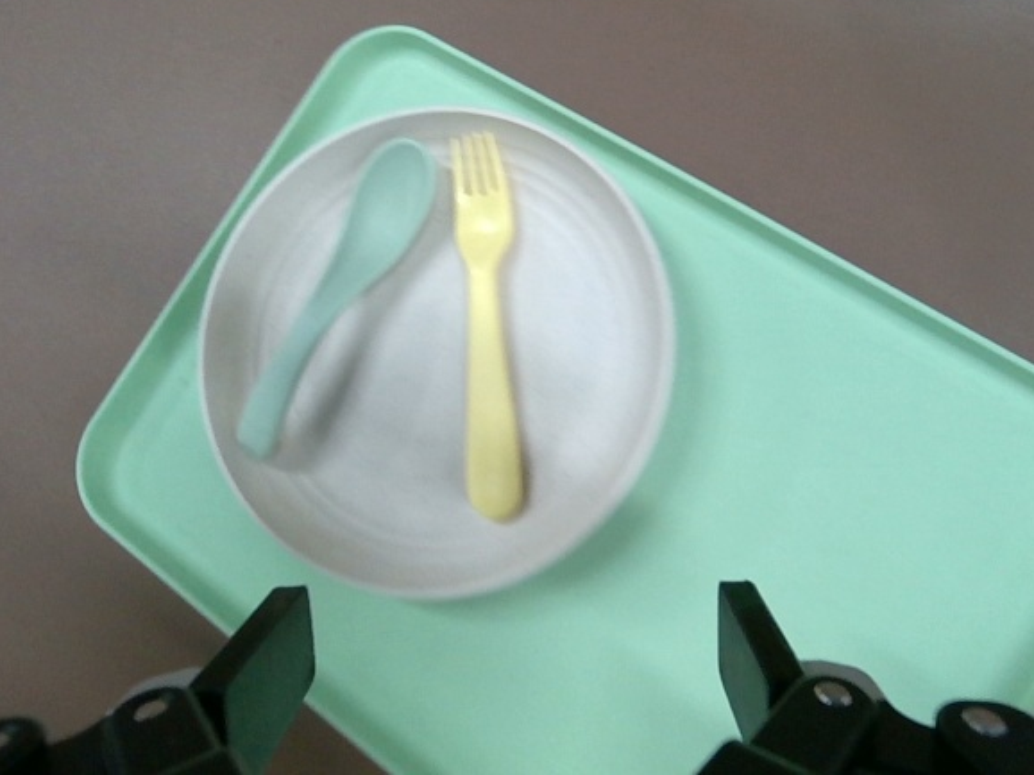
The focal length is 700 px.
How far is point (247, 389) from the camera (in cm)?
29.1
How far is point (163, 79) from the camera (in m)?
0.349
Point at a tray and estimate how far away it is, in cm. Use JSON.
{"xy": [847, 509], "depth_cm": 26.3}
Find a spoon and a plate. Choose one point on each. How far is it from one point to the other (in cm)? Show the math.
Spoon: at (335, 301), depth ≈ 28.5 cm
Plate: at (578, 364), depth ≈ 28.4 cm
Gap in the image plane ≈ 10.4 cm
Depth gap = 28.5 − 28.4 = 0.1 cm
Distance = √(gap in the image plane² + depth gap²) = √(10.4² + 0.1²) = 10.4 cm
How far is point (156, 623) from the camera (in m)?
0.304
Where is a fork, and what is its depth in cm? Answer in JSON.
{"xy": [491, 346], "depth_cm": 28.3}
